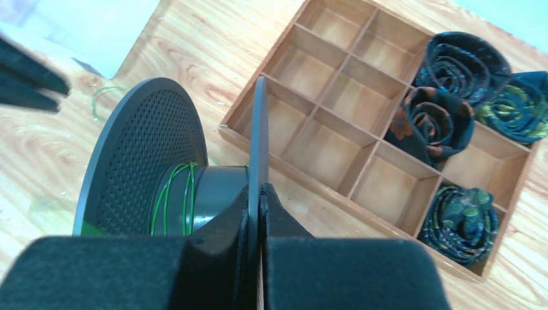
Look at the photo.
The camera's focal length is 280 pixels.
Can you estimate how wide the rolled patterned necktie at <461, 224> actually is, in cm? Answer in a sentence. To grasp the rolled patterned necktie at <461, 224>, the gripper must open about 8.0 centimeters.
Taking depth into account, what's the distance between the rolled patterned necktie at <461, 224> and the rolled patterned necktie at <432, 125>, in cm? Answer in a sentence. Going straight from the rolled patterned necktie at <461, 224> to the rolled patterned necktie at <432, 125> covers 12.2 centimeters.
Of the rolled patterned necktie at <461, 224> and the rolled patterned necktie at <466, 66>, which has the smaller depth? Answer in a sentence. Between the rolled patterned necktie at <461, 224> and the rolled patterned necktie at <466, 66>, the lens is nearest to the rolled patterned necktie at <461, 224>.
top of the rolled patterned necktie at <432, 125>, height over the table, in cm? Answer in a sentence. Measured up from the table, the highest point of the rolled patterned necktie at <432, 125> is at 8.2 centimeters.
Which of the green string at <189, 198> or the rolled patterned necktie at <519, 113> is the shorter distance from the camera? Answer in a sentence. Of the two, the green string at <189, 198> and the rolled patterned necktie at <519, 113>, the one nearest the camera is the green string.
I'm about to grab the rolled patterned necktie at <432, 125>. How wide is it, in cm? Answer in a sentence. Side to side, the width of the rolled patterned necktie at <432, 125> is about 8.9 centimeters.
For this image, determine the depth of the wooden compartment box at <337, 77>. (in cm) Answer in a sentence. The wooden compartment box at <337, 77> is at a depth of 39.6 centimeters.
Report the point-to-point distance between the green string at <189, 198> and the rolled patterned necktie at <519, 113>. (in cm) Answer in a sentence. The rolled patterned necktie at <519, 113> lies at a distance from the green string at <189, 198> of about 42.4 centimeters.
